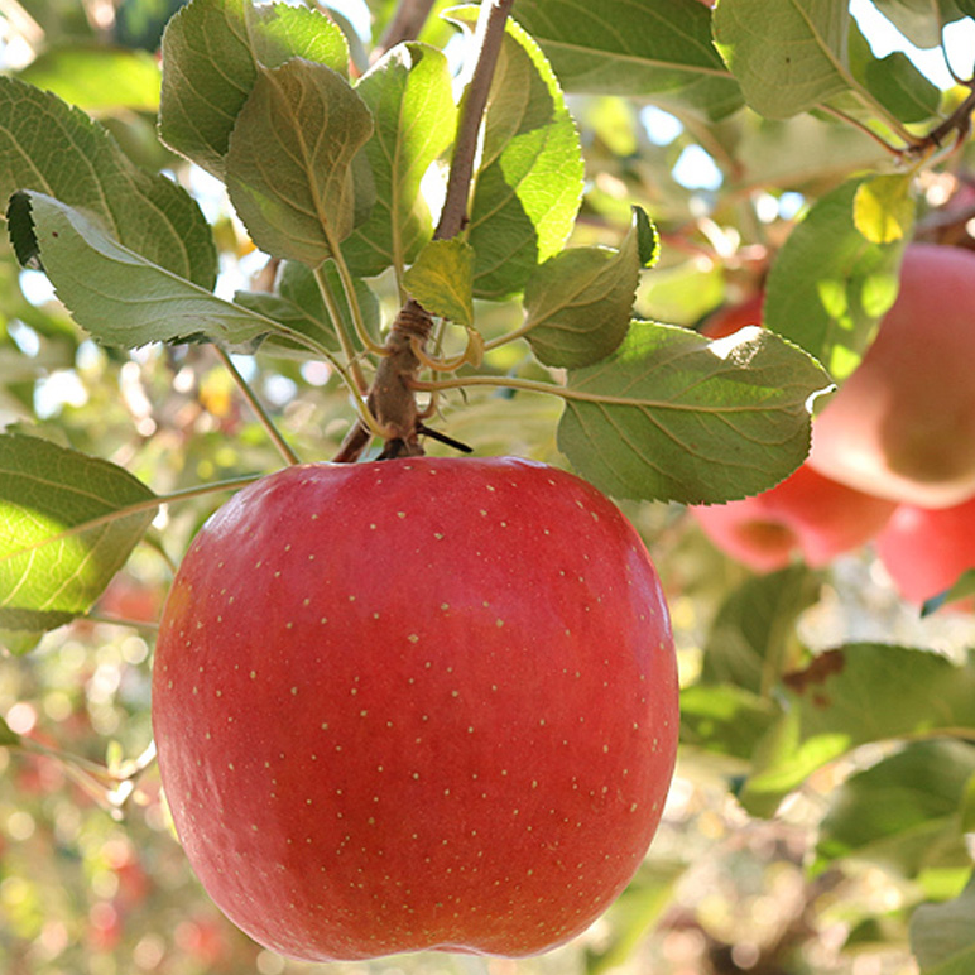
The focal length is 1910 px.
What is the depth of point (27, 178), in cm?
31.8
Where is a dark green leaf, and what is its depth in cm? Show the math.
Location: (125, 284)
Opposite edges: (9, 221), (251, 347)
Size in pixels = sqrt((251 - 9)^2 + (347 - 221)^2) = 273 px
Physical size: about 4.4 cm
Depth = focal length * physical size / size in pixels = 1910 * 4.4 / 273 = 30.8 cm
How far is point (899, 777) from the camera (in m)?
0.467
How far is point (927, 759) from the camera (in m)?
0.468
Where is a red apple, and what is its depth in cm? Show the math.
Location: (414, 707)
Opposite edges: (161, 764), (672, 647)
Size in pixels = sqrt((672 - 161)^2 + (764 - 647)^2) = 524 px
Physical size: about 8.5 cm
Depth = focal length * physical size / size in pixels = 1910 * 8.5 / 524 = 31.0 cm
